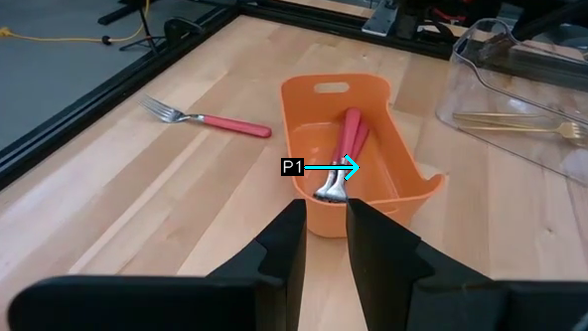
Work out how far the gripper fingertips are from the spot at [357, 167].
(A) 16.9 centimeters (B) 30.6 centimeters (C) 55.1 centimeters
(B) 30.6 centimeters
